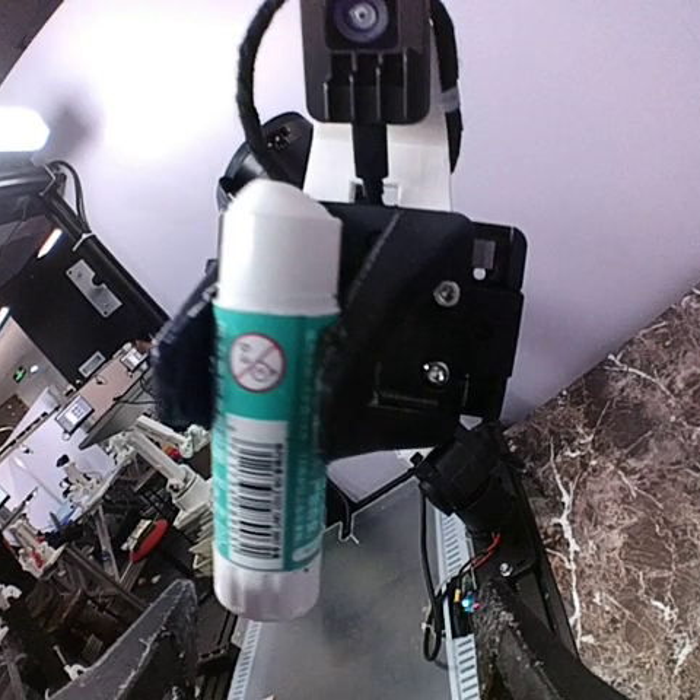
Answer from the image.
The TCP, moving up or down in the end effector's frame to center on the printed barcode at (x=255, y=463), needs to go 0.030 m up.
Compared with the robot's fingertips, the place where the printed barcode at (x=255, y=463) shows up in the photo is higher.
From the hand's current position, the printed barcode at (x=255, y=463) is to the left.
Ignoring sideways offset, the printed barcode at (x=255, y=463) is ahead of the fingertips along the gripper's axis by 0.009 m.
